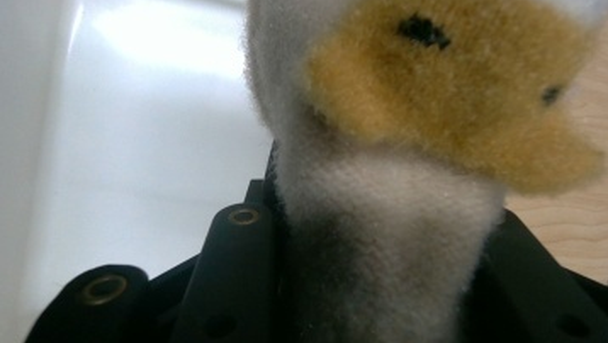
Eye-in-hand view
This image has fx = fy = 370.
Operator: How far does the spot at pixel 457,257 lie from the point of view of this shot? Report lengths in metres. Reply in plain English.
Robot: Along the camera's viewing axis, the spot at pixel 457,257 is 0.062 m out.
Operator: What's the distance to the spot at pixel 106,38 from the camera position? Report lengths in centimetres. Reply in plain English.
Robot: Seen from the camera, the spot at pixel 106,38 lies at a depth of 23.7 cm.
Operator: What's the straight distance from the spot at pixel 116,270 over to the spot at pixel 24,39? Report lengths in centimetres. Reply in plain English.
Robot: From the spot at pixel 116,270 to the spot at pixel 24,39 it is 22.5 cm.
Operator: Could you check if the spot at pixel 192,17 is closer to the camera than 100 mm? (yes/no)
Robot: No
